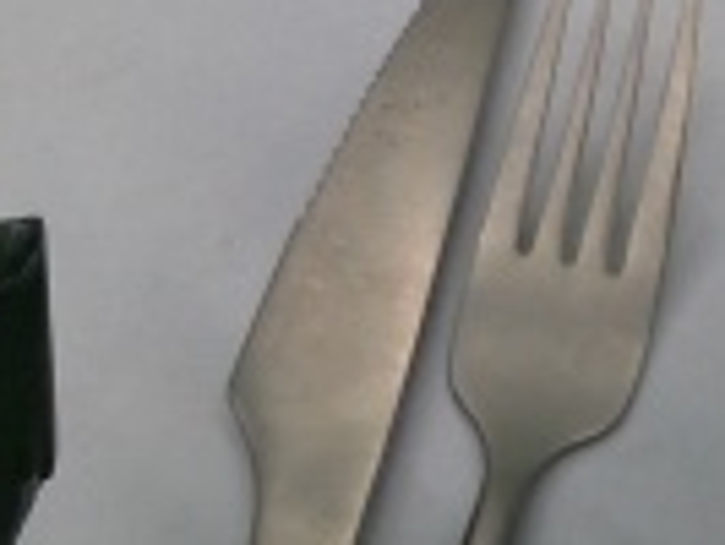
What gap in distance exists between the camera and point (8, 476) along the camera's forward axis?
0.081m

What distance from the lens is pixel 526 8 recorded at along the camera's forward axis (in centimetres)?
18.1

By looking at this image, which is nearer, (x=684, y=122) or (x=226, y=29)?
(x=684, y=122)

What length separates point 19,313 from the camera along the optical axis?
8.0 cm

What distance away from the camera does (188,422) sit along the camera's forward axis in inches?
5.70

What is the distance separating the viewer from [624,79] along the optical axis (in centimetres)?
15.6

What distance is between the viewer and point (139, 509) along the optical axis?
0.139m

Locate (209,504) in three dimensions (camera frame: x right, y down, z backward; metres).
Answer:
(-0.017, 0.026, -0.139)

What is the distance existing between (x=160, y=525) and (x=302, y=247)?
0.040m

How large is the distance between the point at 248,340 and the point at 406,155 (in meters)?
0.034

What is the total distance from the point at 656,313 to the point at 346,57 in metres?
0.061

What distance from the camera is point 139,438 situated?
0.144 m

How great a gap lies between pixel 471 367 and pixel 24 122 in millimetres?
77

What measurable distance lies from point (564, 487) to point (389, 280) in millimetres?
34

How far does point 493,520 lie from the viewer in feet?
0.437

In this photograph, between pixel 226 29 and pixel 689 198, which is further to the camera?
pixel 226 29

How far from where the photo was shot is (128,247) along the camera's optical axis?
0.525 feet

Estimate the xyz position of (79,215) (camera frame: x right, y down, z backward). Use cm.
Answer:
(-3.9, -0.8, -16.4)

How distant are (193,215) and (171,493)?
4.0cm

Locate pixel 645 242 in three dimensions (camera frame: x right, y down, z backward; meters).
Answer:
(0.037, -0.004, -0.153)
